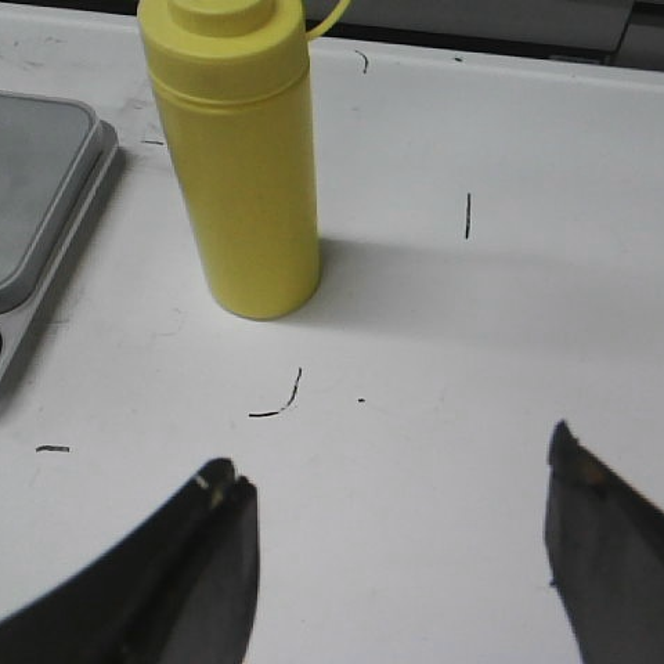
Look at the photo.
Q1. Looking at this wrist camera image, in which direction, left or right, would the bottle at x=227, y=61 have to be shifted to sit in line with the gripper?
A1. right

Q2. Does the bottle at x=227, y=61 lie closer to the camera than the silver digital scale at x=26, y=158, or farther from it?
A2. closer

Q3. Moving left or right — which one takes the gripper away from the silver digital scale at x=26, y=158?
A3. right

